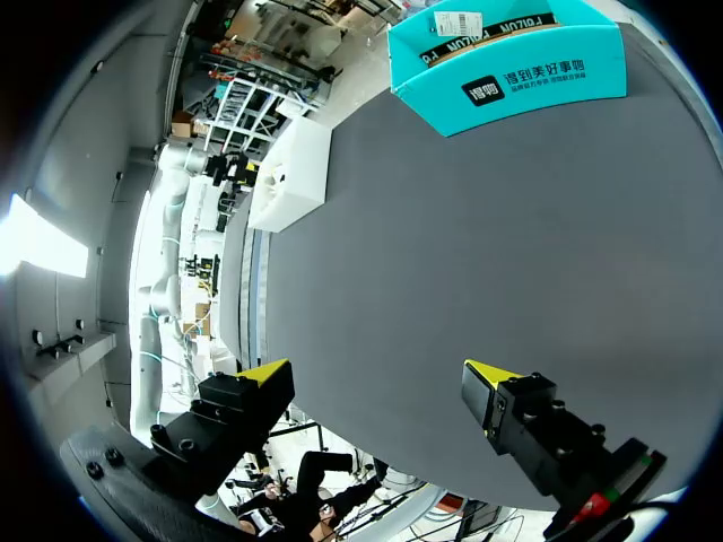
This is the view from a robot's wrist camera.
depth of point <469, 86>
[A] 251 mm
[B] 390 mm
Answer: [A]
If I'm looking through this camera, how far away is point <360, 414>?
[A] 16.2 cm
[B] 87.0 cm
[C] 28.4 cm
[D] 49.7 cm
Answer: [D]
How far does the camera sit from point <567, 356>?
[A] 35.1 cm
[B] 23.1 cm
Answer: [B]
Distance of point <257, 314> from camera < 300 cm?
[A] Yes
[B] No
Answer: [A]
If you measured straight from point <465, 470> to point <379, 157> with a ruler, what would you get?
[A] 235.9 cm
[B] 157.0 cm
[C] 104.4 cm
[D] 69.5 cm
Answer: [D]
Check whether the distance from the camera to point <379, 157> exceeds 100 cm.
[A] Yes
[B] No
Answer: [B]
